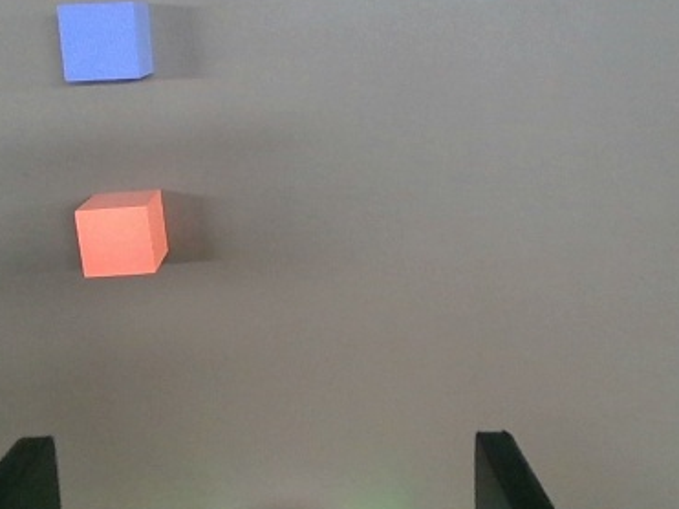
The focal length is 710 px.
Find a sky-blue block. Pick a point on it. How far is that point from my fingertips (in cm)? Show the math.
Where the fingertips would meet: at (267, 445), depth ≈ 16.4 cm
Sky-blue block: at (103, 33), depth ≈ 55.3 cm
Ahead = object depth - fingertip depth = 55.3 - 16.4 = 38.9 cm
Right of the fingertips ≈ -15.4 cm
Down from the fingertips ≈ -18.0 cm
Distance = √(ahead² + right² + down²) = √(38.9² + (-15.4)² + (-18.0)²) = 45.5 cm
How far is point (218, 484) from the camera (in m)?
0.728
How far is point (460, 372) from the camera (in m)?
0.697
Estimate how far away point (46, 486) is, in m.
0.146
